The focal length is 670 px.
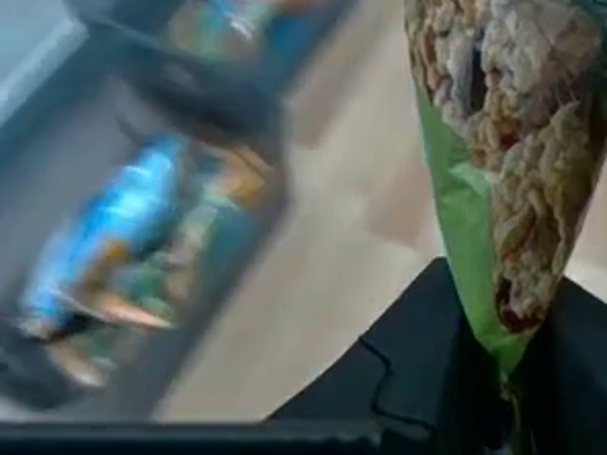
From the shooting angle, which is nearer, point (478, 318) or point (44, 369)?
point (478, 318)

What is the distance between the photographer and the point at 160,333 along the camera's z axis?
37.3 cm

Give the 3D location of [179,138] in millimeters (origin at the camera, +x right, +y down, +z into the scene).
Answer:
(-76, -58, 444)

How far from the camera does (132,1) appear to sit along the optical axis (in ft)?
1.648

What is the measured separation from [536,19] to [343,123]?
41.9 centimetres

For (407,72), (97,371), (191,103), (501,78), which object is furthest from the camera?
(407,72)

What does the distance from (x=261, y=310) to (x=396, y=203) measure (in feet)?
0.367

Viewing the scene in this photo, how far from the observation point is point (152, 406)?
15.09 inches

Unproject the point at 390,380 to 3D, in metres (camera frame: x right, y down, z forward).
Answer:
(0.009, 0.015, 0.066)

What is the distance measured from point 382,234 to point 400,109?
0.108 m

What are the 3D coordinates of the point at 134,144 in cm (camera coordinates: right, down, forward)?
(-11.5, -5.9, 49.5)

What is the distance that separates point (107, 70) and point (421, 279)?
0.419 m

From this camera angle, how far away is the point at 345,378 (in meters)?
0.067

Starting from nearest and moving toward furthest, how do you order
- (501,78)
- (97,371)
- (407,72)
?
(501,78)
(97,371)
(407,72)

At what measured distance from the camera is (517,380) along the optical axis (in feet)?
0.264

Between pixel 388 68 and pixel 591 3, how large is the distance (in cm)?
45.2

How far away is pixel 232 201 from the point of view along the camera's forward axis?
0.414 m

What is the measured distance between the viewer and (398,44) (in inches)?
20.67

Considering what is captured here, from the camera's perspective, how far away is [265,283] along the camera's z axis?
42.9 cm

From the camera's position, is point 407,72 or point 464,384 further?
point 407,72

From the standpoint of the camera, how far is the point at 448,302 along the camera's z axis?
8.4 centimetres

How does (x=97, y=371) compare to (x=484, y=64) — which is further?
(x=97, y=371)

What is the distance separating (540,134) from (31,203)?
44.6 centimetres
